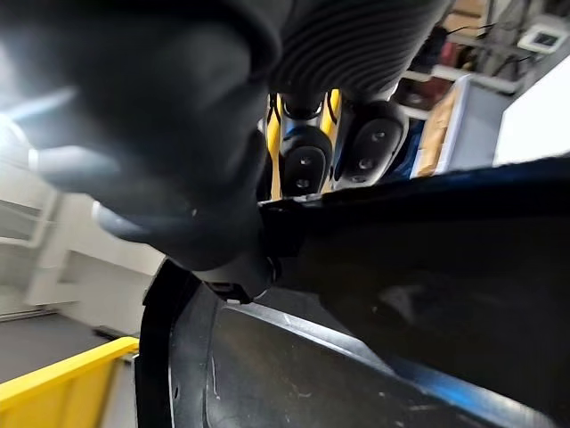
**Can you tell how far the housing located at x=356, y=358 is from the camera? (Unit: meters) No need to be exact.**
0.10 m

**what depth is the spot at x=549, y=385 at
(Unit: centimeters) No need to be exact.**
7 cm

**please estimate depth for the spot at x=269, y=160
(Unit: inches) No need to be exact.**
4 in

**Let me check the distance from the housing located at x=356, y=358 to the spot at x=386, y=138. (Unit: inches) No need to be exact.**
3 in

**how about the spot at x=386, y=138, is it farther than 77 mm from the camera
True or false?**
true

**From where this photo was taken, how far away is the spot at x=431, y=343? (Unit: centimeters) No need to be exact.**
9 cm

